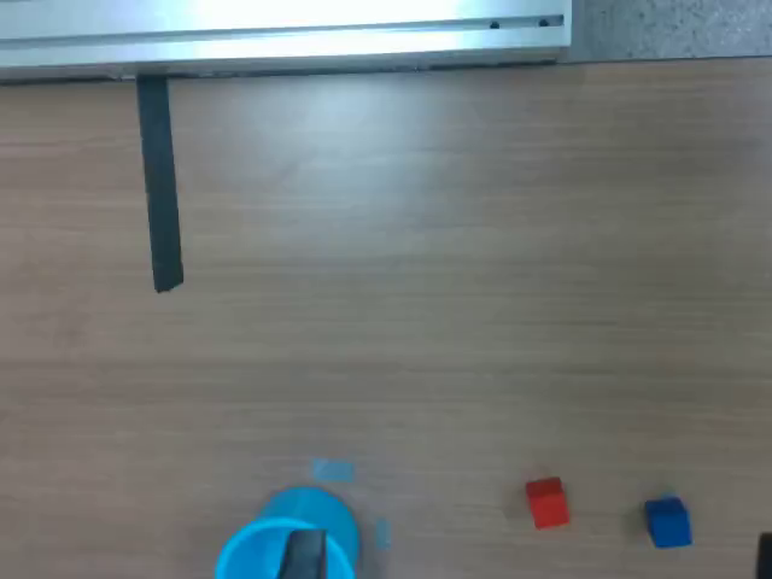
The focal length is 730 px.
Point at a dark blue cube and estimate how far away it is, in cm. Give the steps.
Pixel: (667, 520)
Edges: (665, 498), (671, 548)
Size in pixels = √((671 − 665)² + (548 − 498)²) = 50 px
Actual size ≈ 3.5 cm
Depth = focal length × actual size / size in pixels = 730 × 3.5 / 50 = 51.1 cm
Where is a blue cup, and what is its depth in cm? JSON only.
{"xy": [256, 555], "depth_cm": 57.7}
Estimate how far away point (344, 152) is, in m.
0.535
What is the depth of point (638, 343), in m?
0.535
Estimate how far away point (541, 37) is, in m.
0.459
